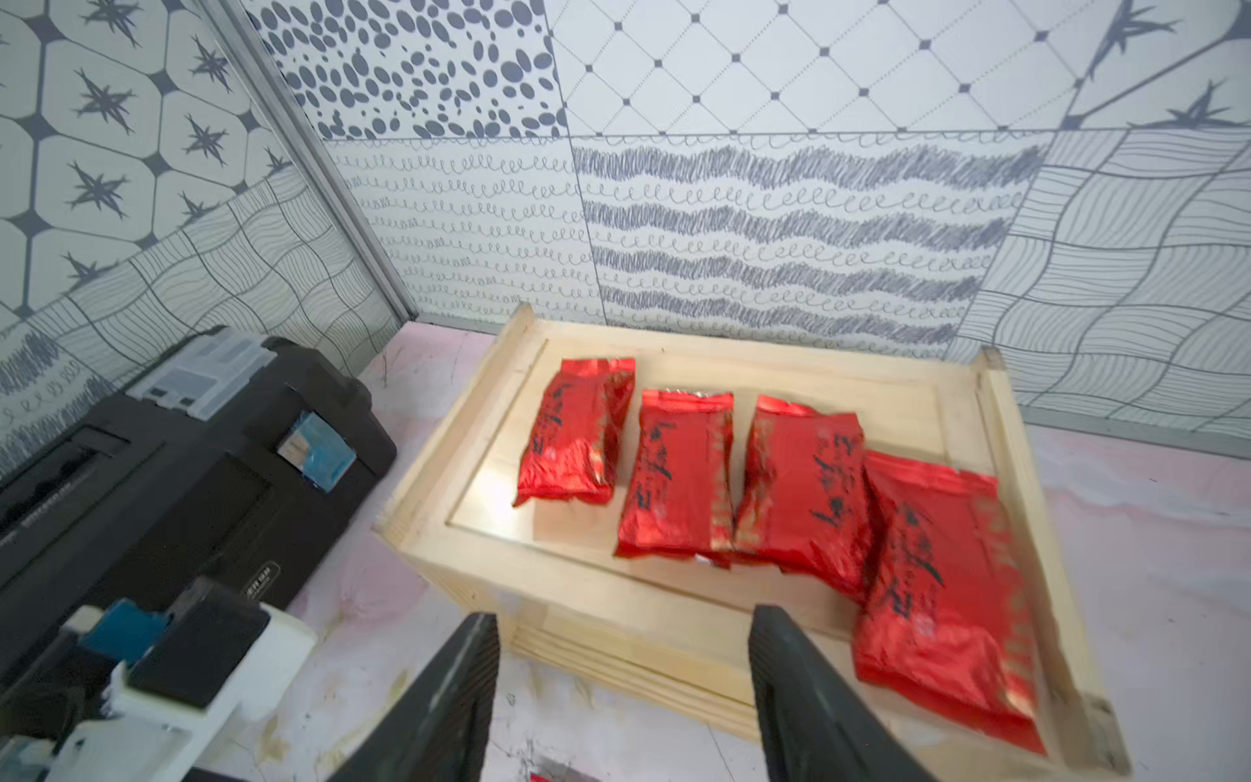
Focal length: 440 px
the red bag at (675, 517) width, estimated ... 5 centimetres
physical length of the red bag at (675, 517) ... 9 centimetres
sensor-to-red sachet at (575, 435) distance ... 23 centimetres
